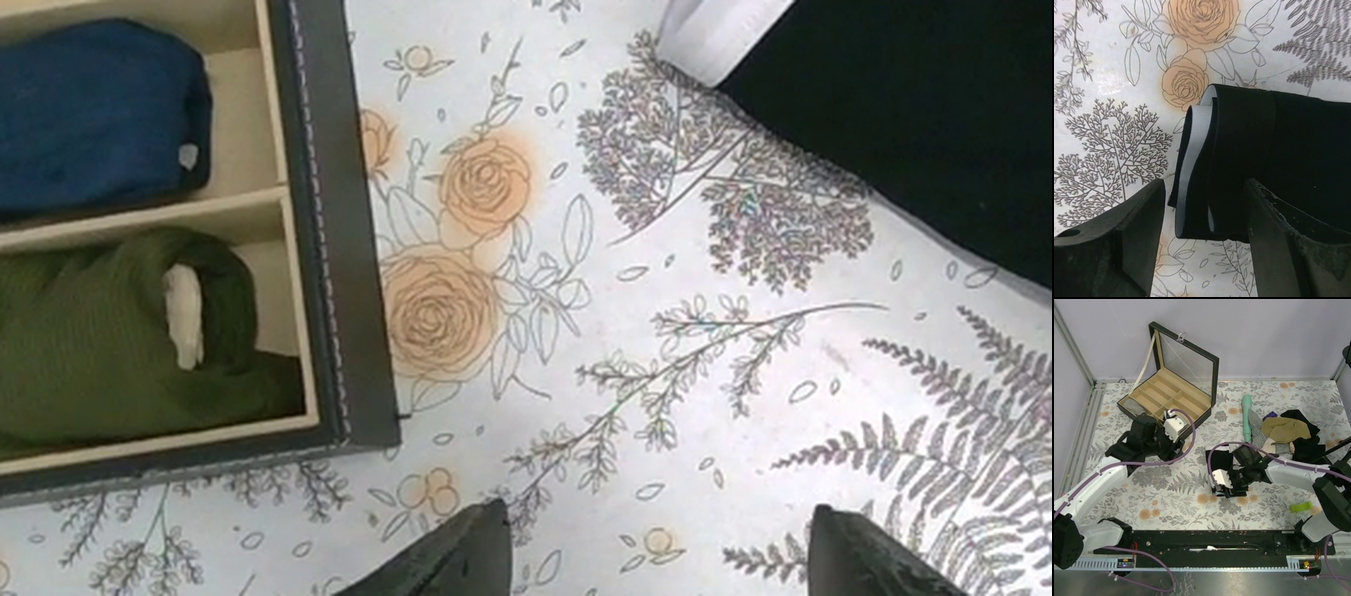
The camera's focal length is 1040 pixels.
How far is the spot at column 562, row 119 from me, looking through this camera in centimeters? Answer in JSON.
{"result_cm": 31.3}
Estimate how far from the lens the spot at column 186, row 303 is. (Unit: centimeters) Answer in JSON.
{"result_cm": 28.7}
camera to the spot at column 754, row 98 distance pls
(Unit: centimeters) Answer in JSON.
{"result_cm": 29.3}
